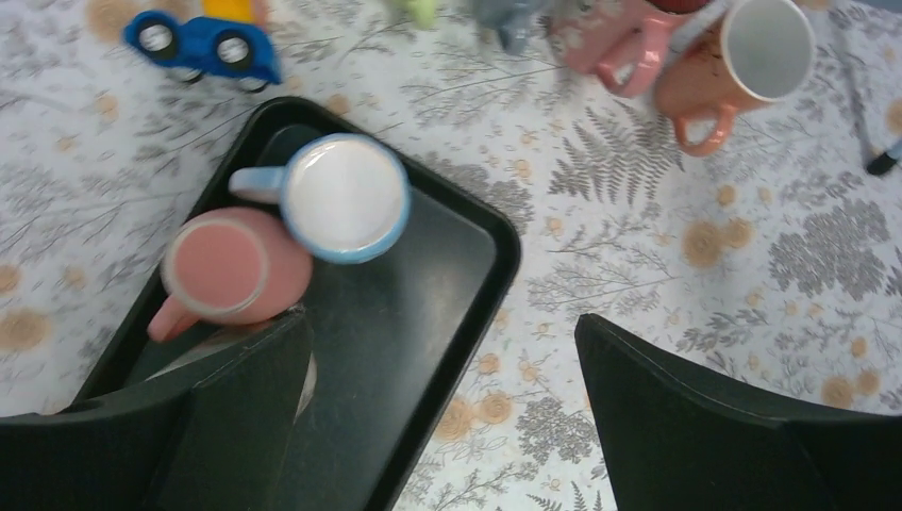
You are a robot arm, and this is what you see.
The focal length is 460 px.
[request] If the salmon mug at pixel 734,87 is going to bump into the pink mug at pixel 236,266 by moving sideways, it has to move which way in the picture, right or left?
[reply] left
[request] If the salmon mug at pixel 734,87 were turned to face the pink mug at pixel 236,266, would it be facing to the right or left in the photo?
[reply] left
